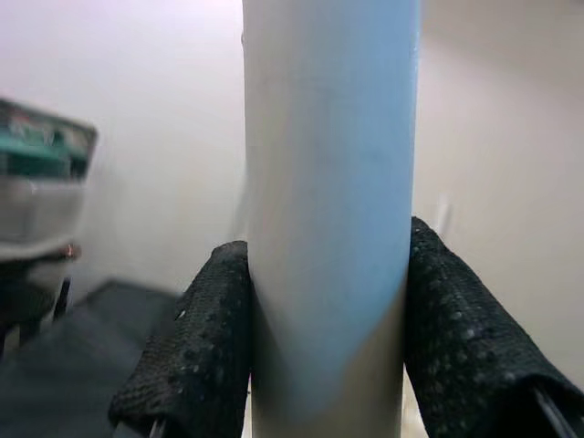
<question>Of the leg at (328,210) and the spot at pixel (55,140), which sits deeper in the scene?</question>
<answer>The spot at pixel (55,140) is deeper.</answer>
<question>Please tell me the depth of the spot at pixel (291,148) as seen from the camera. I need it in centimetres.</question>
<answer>Roughly 6.6 cm from the viewpoint.</answer>
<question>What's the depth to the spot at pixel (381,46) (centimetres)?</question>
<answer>It's 6.3 cm away.</answer>
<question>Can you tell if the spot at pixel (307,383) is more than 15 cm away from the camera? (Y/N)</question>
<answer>N</answer>
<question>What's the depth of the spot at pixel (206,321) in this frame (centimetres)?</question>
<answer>Looks like 6.1 cm.</answer>
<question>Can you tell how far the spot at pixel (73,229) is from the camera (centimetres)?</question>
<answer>Estimated at 85.4 cm.</answer>
